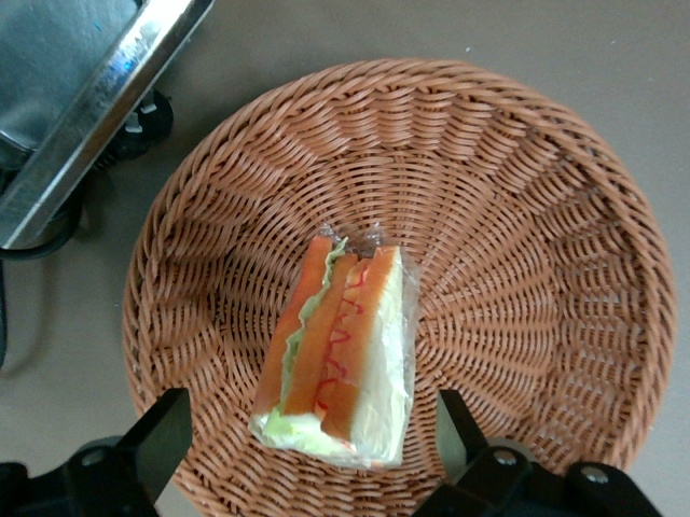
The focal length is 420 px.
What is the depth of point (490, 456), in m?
0.106
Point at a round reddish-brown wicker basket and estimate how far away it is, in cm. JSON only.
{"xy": [538, 215], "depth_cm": 25.1}
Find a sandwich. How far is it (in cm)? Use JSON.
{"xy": [340, 351], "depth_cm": 16.6}
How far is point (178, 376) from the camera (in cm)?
23.9
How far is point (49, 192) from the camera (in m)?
0.185
